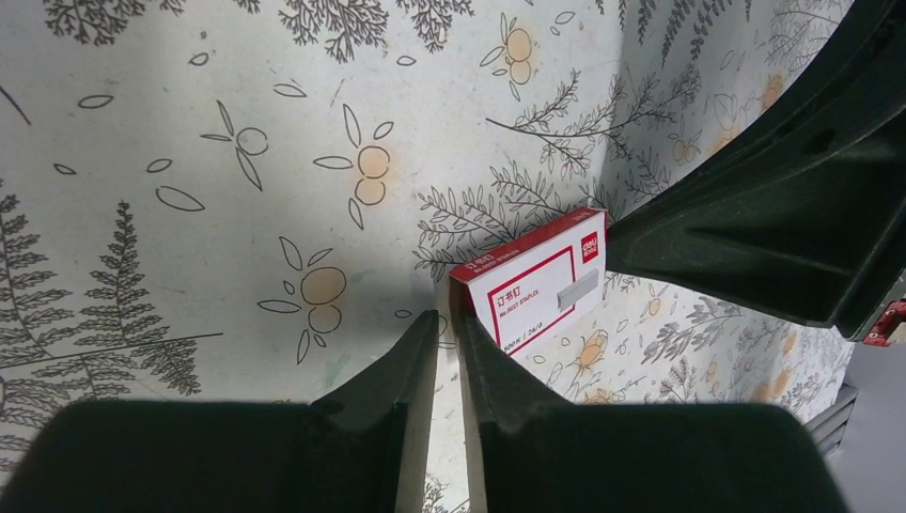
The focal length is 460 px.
the red-and-white box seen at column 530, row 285 left-right relation to gripper:
Right.
the red-and-white box along-axis offset from the gripper tips:
1.2cm.
